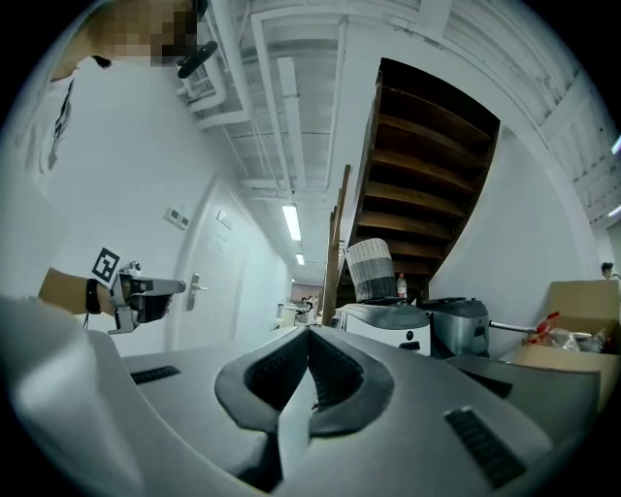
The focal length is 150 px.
the depth at the spot at pixel x=396, y=252? Answer in meters. Number only.
Answer: 1.4
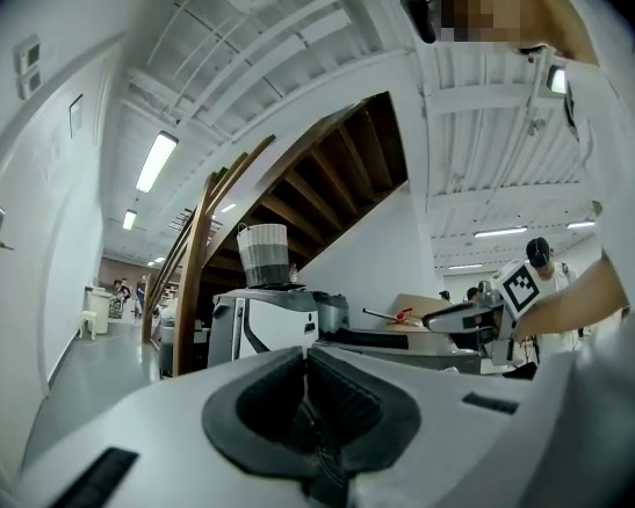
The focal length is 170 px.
the depth at the spot at pixel x=343, y=178? Answer in meters. Number only.
Answer: 1.7
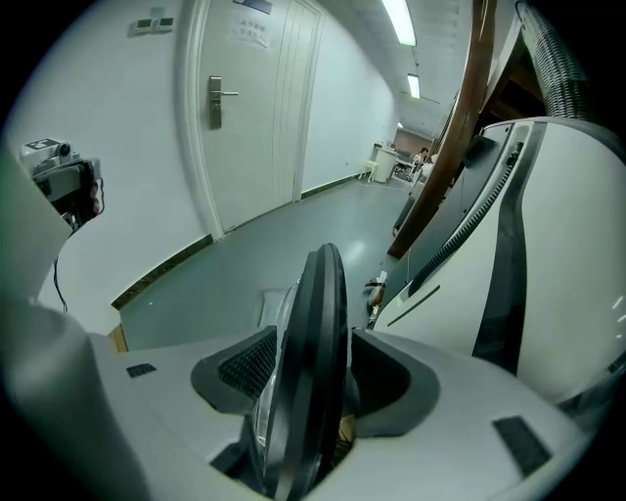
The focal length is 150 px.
the depth at the spot at pixel x=284, y=127? Answer in meters. Number only.
Answer: 1.0
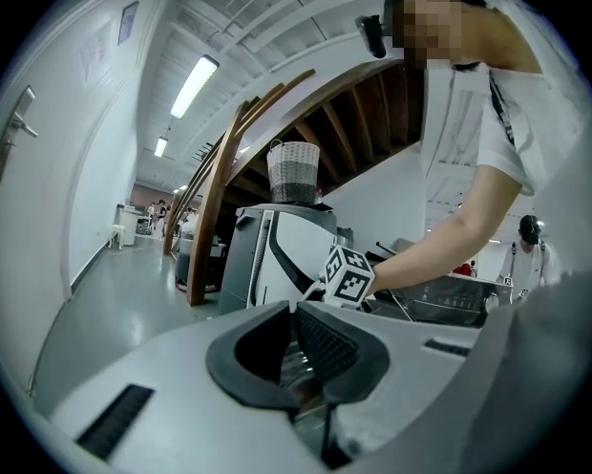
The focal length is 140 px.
the depth at the spot at pixel x=272, y=285? Answer in meters. Number only.
Answer: 0.8
